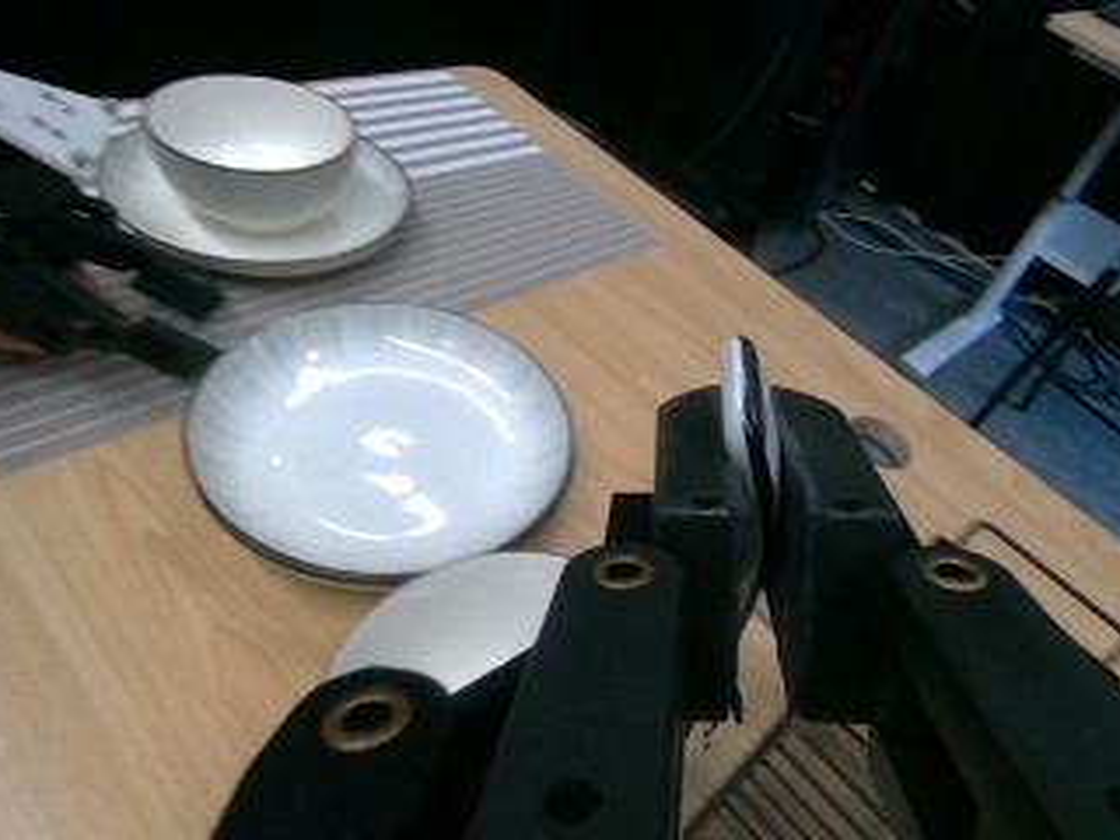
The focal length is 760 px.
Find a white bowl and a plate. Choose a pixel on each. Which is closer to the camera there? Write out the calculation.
White bowl: pixel (253, 134), depth ≈ 49.7 cm
Plate: pixel (376, 425), depth ≈ 40.4 cm
Depths: 40.4 < 49.7
Closer: plate
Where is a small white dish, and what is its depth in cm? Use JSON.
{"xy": [460, 621], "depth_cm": 27.8}
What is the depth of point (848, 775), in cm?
35.3
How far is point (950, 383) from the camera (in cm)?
174.3
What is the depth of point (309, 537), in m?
0.345
